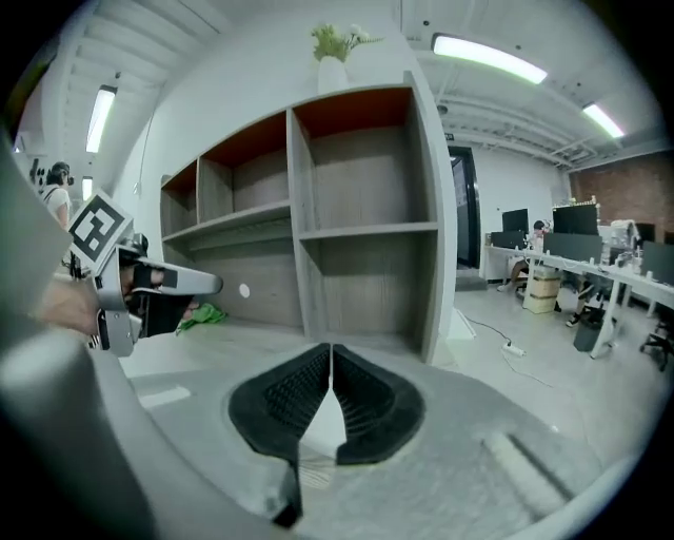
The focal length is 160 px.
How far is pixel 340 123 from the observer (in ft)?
0.99

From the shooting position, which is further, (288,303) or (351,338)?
(288,303)

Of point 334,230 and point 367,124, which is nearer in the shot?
point 334,230

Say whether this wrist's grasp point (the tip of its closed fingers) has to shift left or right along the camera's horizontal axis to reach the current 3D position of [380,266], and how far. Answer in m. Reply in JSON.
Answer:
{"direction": "right", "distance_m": 0.120}

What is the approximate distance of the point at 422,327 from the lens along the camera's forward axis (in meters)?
0.33

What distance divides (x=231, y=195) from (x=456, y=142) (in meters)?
3.78

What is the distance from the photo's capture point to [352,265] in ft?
1.33

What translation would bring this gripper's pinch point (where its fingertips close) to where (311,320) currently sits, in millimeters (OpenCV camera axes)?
(-46, 59, 228)

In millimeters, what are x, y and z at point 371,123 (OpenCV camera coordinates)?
(87, -352, 304)

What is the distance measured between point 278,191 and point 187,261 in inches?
20.78

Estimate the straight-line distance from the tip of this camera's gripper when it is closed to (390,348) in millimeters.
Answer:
315

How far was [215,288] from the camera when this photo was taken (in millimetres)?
173

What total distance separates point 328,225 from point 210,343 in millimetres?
490

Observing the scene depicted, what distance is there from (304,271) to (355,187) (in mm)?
240

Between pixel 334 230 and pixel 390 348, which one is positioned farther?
pixel 390 348

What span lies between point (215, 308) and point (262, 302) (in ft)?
0.89

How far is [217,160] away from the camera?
363 millimetres

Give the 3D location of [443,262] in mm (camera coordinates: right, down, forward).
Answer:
(183, -11, 239)

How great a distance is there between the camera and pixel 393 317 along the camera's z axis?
0.41 metres

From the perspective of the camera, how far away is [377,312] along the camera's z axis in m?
0.41

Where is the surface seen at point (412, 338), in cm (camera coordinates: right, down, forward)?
(20.1, 18.2, 37.4)

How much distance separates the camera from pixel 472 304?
6.536 feet

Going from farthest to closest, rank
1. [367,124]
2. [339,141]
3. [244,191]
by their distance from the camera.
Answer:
[244,191], [339,141], [367,124]

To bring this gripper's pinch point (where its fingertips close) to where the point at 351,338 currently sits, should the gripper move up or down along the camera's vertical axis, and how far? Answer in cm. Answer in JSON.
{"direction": "down", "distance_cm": 13.6}

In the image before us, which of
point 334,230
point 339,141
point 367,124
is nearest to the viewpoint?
point 334,230

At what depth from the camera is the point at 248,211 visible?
0.30 meters

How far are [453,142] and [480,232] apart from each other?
1808 mm
